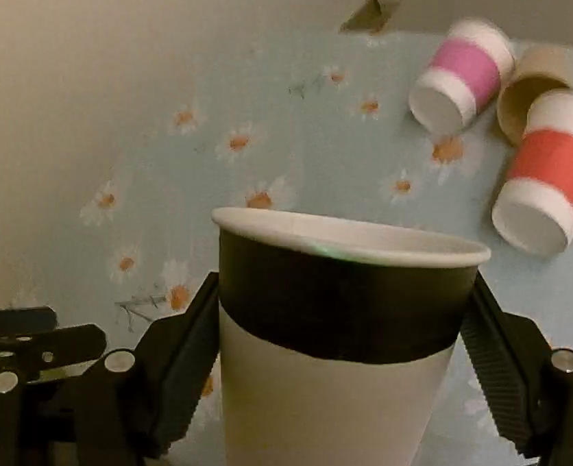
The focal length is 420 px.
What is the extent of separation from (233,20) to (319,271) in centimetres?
102.3

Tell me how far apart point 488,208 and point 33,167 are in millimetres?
701

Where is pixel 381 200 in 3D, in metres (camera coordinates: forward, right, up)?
(0.311, 0.071, 0.024)

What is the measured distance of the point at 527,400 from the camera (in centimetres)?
6.4

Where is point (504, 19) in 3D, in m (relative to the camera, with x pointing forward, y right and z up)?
(0.502, 0.318, 0.311)

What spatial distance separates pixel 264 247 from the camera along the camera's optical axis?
81 millimetres

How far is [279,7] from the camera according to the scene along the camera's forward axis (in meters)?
1.07

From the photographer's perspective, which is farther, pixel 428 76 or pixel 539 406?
pixel 428 76

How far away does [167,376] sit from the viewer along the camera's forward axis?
0.263 feet

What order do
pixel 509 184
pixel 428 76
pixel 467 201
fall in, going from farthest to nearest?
1. pixel 428 76
2. pixel 467 201
3. pixel 509 184

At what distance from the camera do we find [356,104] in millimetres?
398

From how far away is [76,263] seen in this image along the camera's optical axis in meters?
0.37

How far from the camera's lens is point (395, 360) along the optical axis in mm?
81

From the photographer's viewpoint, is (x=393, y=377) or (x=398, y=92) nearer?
(x=393, y=377)

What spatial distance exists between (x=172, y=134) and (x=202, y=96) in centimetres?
7.6

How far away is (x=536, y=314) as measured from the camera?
21.4cm

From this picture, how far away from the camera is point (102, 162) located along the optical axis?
29.98 inches

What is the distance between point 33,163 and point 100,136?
15.1 centimetres

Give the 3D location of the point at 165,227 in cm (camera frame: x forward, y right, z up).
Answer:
(36.4, -10.8, 0.3)

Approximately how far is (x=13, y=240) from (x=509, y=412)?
2.552ft

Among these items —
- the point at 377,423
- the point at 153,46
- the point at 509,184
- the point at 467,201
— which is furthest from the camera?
the point at 153,46

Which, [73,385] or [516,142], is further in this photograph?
[516,142]

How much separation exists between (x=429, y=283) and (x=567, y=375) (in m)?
0.03
